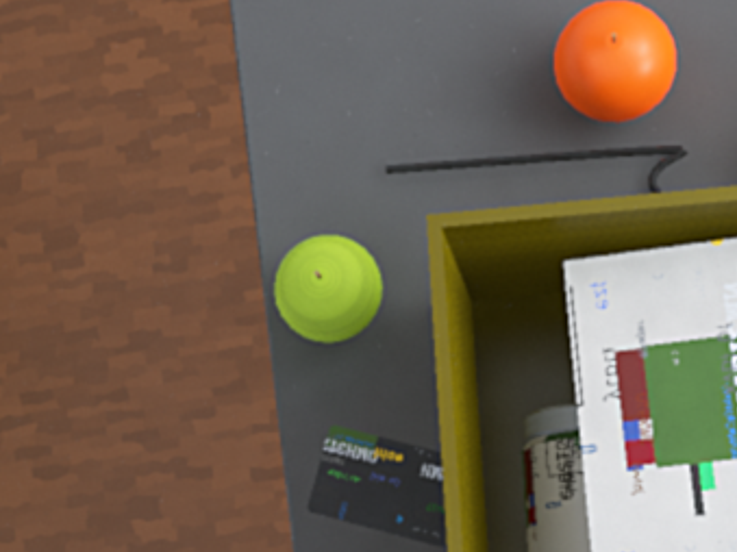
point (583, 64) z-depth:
39.5in
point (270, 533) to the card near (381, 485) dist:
38.7in
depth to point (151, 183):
83.0in
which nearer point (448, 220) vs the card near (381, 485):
point (448, 220)
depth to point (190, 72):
84.1in
